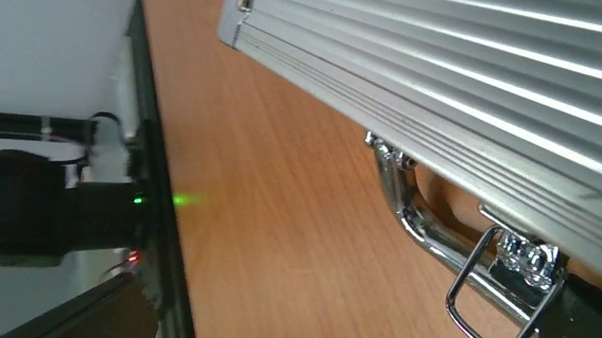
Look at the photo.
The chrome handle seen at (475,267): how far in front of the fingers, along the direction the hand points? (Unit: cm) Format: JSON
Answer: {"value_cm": 1.2}
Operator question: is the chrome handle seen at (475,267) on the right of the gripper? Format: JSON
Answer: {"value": true}
